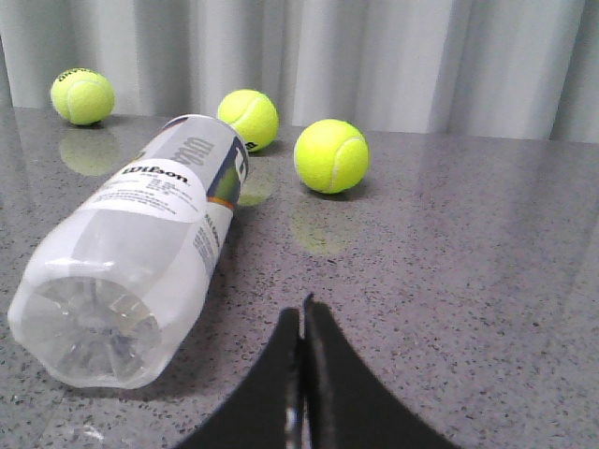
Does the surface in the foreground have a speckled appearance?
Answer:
Yes, the surface in the foreground is speckled.
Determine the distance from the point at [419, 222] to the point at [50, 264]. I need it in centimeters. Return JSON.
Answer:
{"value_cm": 28.5}
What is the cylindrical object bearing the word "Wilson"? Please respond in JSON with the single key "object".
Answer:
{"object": "tennis ball can"}
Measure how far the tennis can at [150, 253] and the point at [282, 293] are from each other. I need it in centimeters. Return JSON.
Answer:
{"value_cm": 10.5}
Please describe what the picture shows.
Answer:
The picture shows a Wilson tennis ball can lying on its side on a dark, speckled, glossy surface, with three yellow-green tennis balls behind it and a dark, pointed gripper tip at the bottom edge.
